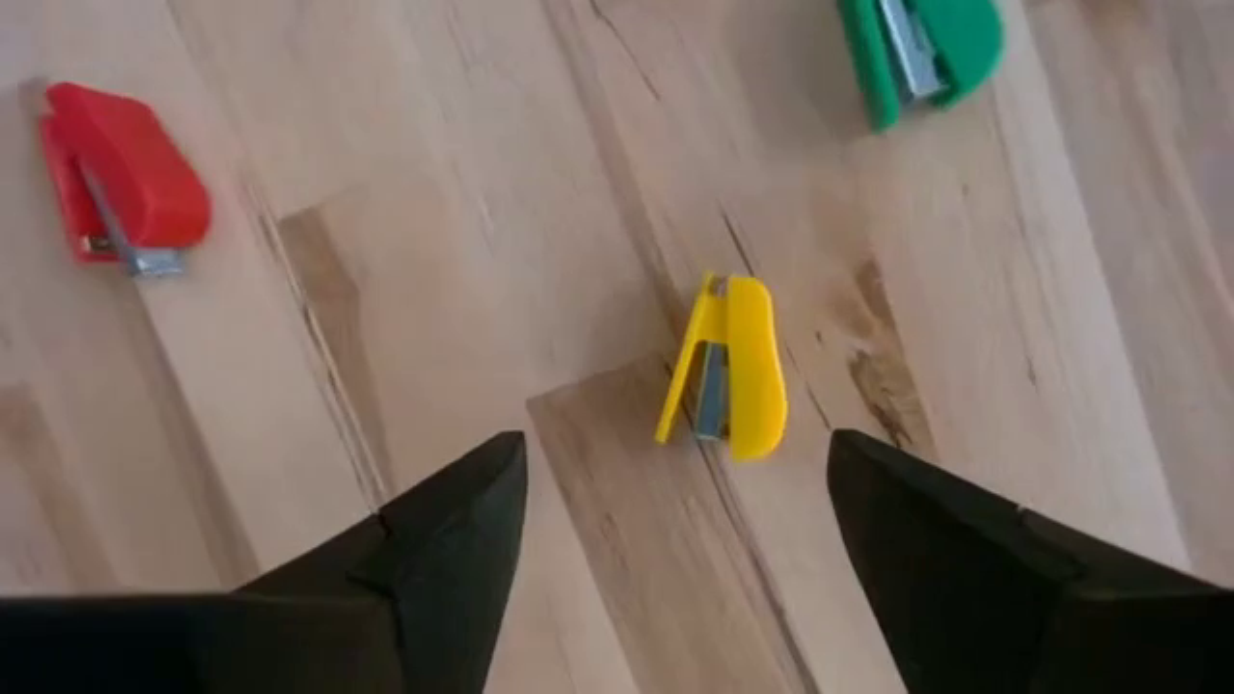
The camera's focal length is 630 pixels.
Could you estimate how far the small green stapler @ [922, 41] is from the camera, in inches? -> 4.7in.
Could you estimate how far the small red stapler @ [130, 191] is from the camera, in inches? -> 5.7in.
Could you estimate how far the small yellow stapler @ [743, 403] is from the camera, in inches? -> 5.1in.
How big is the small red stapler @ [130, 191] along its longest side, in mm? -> 44mm.
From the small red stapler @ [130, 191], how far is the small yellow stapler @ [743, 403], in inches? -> 5.9in.
